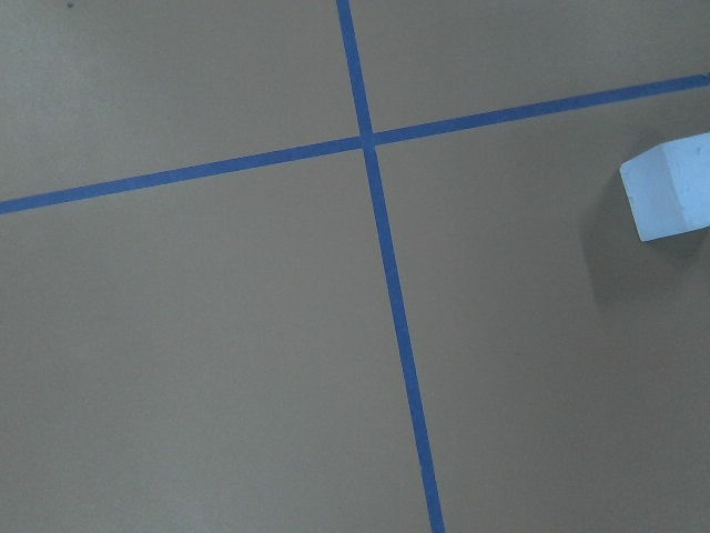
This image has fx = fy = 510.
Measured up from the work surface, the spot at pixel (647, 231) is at 16 mm.
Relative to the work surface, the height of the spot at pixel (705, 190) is 61 mm.
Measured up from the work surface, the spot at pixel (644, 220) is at 16 mm.
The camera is 401 mm above the work surface.
